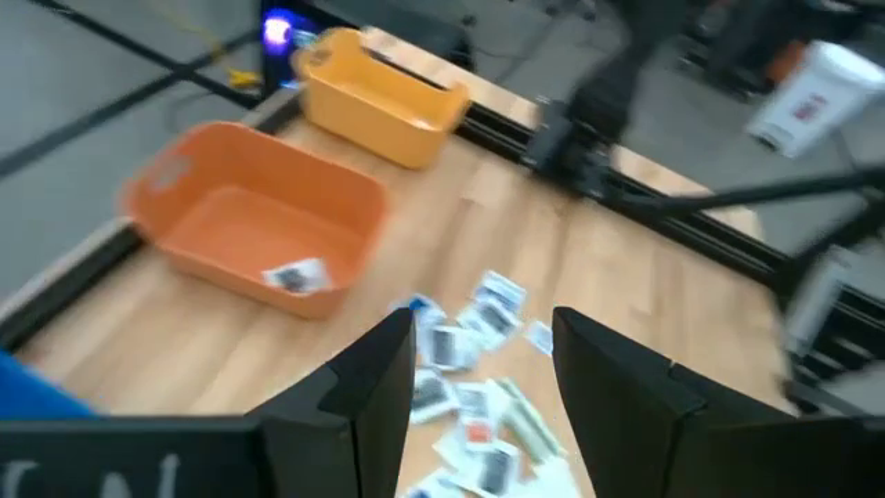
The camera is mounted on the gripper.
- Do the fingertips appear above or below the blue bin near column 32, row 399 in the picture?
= above
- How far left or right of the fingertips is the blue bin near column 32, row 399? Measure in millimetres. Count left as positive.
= +289
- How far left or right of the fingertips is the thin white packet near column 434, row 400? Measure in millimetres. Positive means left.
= +21
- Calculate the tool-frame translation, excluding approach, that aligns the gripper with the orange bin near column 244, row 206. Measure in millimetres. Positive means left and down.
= [+227, +60]
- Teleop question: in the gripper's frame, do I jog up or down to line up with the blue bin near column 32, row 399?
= down
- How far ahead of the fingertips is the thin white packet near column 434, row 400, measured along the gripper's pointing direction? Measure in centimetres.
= 24.2
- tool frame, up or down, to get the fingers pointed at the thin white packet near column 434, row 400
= down
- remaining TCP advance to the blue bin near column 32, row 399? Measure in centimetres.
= 14.9
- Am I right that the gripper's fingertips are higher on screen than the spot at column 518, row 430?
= yes
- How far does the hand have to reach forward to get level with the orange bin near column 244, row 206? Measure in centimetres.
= 36.5
